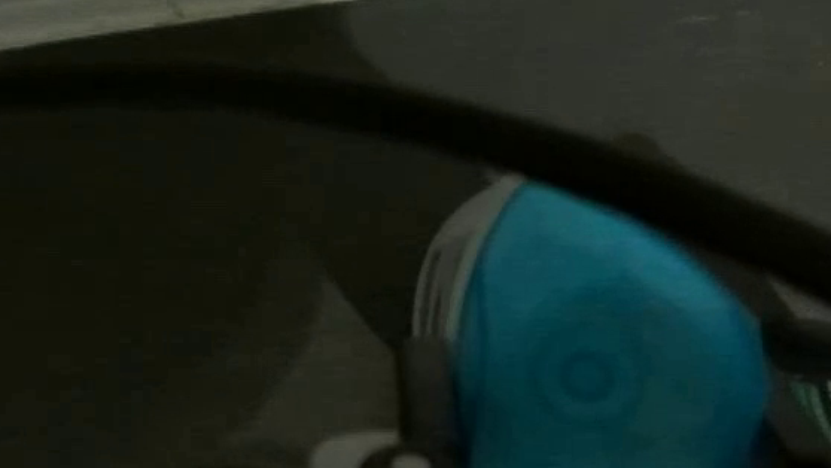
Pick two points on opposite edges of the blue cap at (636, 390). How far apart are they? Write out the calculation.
Physical span ≈ 4.2 cm
Opposite edges: (455, 345), (760, 421)
Apparent span = √((760 − 455)² + (421 − 345)²) = 314 px
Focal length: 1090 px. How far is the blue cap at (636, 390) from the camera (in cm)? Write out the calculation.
Distance from the camera = focal length × physical span ÷ apparent span = 1090 × 4.2 ÷ 314 = 14.6 cm
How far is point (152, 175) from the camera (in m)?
0.40
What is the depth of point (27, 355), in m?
0.40
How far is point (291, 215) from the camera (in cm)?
39.5
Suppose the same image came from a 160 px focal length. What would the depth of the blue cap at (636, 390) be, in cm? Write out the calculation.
Distance from the camera = focal length × physical span ÷ apparent span = 160 × 4.2 ÷ 314 = 2.1 cm
